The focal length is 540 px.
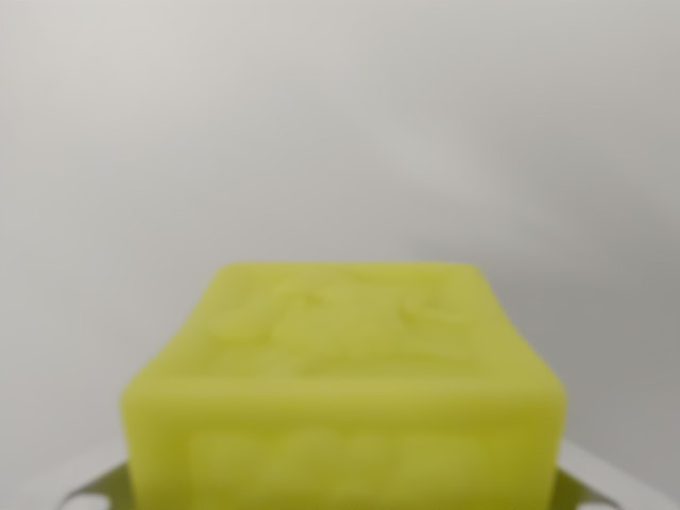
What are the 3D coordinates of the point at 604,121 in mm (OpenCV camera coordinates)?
(95, -50, 202)

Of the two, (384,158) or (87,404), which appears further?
(87,404)

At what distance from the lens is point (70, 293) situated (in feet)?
0.719

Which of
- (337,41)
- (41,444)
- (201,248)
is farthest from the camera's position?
(41,444)

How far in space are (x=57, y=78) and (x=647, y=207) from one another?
0.744 feet

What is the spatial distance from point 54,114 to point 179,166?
4.8cm

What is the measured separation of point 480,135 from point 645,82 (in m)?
0.062

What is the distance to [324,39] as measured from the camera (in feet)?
0.635

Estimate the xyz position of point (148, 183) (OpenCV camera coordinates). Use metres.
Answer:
(-0.077, -0.028, 0.207)

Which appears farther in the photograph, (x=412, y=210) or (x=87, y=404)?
(x=87, y=404)

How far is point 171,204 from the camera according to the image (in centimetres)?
20.9

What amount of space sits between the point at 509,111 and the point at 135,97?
0.138 metres

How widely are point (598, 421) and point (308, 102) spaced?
0.182 meters

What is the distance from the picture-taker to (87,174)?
206mm

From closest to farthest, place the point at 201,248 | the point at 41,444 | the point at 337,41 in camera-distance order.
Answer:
the point at 337,41, the point at 201,248, the point at 41,444

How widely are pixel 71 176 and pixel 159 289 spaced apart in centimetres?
5.4

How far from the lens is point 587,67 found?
19.6cm

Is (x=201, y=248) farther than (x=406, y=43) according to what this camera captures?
Yes

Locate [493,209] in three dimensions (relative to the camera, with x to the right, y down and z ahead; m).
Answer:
(0.057, -0.018, 0.210)

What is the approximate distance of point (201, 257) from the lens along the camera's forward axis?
215mm

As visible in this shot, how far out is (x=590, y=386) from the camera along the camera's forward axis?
23.1 centimetres

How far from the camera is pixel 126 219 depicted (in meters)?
0.211

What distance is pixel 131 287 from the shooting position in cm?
21.9
